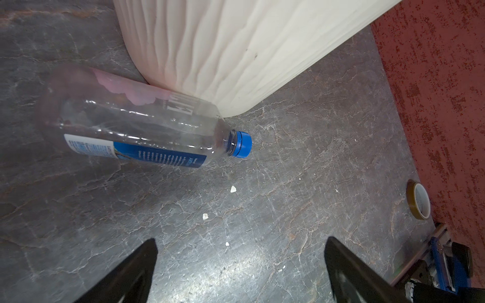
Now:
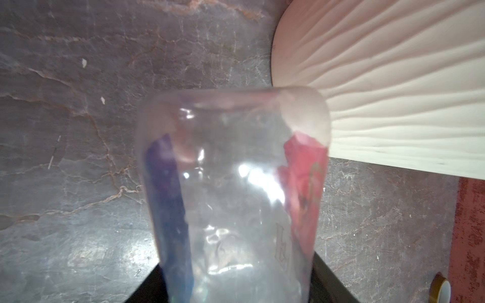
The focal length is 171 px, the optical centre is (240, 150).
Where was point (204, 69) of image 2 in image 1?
[42, 79]
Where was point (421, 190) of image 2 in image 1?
[357, 114]
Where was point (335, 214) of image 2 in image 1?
[269, 167]
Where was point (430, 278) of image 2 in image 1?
[402, 189]
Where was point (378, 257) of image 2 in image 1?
[337, 190]
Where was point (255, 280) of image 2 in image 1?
moved
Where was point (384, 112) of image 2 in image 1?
[178, 31]
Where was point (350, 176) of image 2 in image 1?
[271, 126]
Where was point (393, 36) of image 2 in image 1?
out of view
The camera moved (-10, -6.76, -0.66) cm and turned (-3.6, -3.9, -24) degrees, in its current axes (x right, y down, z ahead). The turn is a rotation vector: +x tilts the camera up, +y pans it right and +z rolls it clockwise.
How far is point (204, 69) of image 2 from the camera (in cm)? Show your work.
Match in image 1: (42, 79)
Lens distortion: small, but non-square pixels can throw off triangulation
Estimated depth ~ 17.8 cm
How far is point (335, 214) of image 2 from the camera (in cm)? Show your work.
Match in image 1: (269, 167)
Lens distortion: small
Corrected for the turn = (269, 167) rotated by (3.6, 3.9, 24) degrees = (273, 169)
Shift in x = 273 - 335 = -62 px
Pixels from centre = 273 - 240 = 33 px
Depth = (focal length * move right - pixels from centre * move ahead) / shift = (171 * (-10) - 33 * (-0.66)) / (-62) = (-1710 - (-21.78)) / (-62) = -1688.22 / (-62) = 27.2 cm
